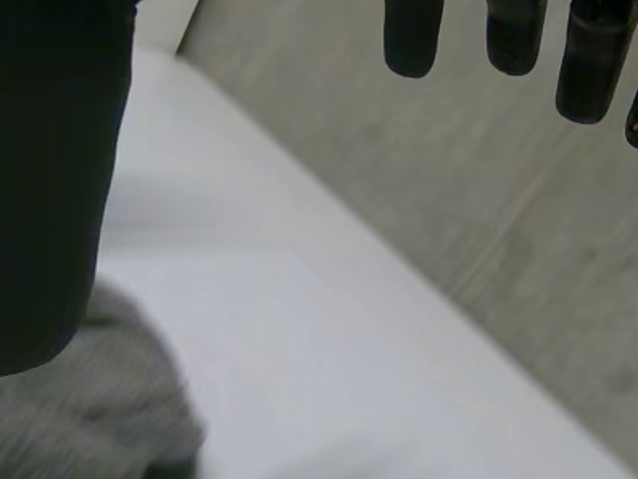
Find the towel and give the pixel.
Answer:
[10, 474]

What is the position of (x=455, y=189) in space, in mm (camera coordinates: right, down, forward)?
(160, -58, 740)

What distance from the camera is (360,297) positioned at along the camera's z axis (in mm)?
638

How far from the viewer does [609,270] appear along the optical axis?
63.3 centimetres

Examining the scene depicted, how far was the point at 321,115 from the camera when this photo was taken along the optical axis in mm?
856

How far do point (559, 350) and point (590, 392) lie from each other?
0.180 feet

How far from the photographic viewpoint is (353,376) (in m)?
0.522

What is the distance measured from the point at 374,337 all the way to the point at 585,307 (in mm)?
241

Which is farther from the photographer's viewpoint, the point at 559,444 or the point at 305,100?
the point at 305,100

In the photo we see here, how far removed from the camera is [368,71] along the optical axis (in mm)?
811

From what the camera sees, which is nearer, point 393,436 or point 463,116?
point 393,436

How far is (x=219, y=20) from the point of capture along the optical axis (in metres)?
0.965

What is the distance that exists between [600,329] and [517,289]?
0.100m

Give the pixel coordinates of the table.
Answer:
(411, 474)

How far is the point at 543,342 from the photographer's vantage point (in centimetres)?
67.7

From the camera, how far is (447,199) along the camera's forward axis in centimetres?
74.8

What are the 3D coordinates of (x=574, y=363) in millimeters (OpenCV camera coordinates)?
(277, 134, 657)

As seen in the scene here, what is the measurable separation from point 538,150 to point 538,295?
0.159 meters
